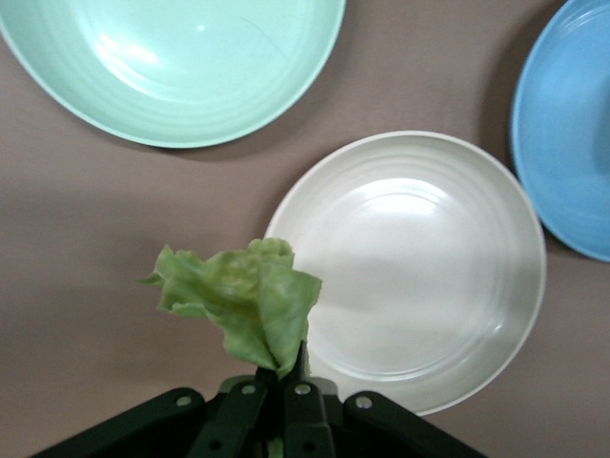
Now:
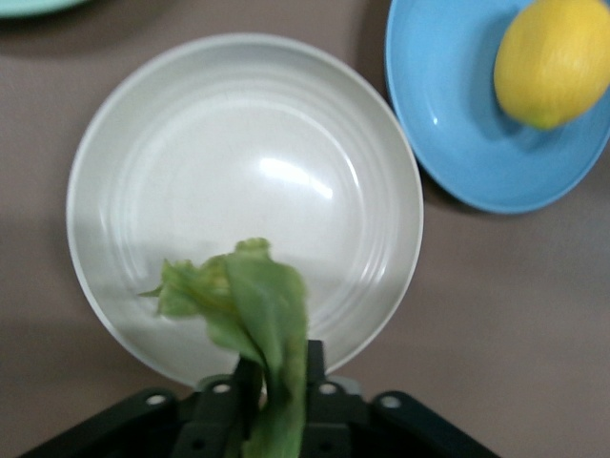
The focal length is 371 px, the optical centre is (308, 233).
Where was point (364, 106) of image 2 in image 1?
[490, 176]
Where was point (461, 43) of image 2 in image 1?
[587, 96]
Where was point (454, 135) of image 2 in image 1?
[575, 185]
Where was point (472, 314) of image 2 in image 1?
[590, 349]
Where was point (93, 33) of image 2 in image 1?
[266, 135]
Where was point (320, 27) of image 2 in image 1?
[446, 101]
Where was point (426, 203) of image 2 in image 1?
[544, 249]
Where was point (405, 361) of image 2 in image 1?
[520, 389]
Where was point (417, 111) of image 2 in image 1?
[539, 168]
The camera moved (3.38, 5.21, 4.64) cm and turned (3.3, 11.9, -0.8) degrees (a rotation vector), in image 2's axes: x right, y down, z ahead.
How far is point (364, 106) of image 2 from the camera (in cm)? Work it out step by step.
Same point in image 1: (490, 176)
Lens distortion: small
Without the rotation = (490, 176) rotated by (-3.3, -11.9, 0.8) degrees = (402, 203)
Shift in y = 203 - 106 = 97 px
Pixels from centre = 203 - 233 = -30 px
Depth = (focal length · move down - pixels from centre · move ahead) / shift = (371 · 5.21 - (-30) · 4.64) / 97 = (1932.91 - (-139.2)) / 97 = 2072.11 / 97 = 21.4 cm
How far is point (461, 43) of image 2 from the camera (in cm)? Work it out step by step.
Same point in image 1: (587, 96)
Lens distortion: small
Without the rotation = (587, 96) rotated by (-3.3, -11.9, 0.8) degrees = (479, 137)
Shift in y = 137 - 43 = 94 px
Pixels from centre = 137 - 233 = -96 px
Depth = (focal length · move down - pixels from centre · move ahead) / shift = (371 · 5.21 - (-96) · 4.64) / 94 = (1932.91 - (-445.44)) / 94 = 2378.35 / 94 = 25.3 cm
